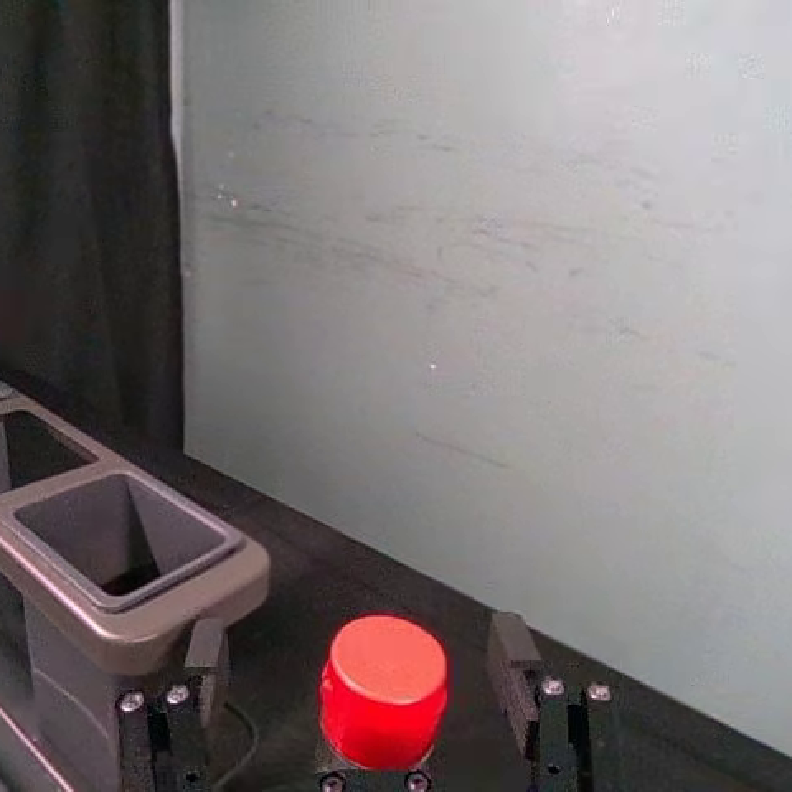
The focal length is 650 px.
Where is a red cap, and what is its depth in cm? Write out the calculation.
Location: (385, 683)
Opposite edges: (320, 693), (447, 693)
Size in pixels = 447 - 320 = 127 px
Physical size: about 3.0 cm
Depth = focal length * physical size / size in pixels = 650 * 3.0 / 127 = 15.4 cm
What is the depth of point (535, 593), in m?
0.75
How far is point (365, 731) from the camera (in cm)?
14.8
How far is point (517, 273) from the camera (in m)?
0.67
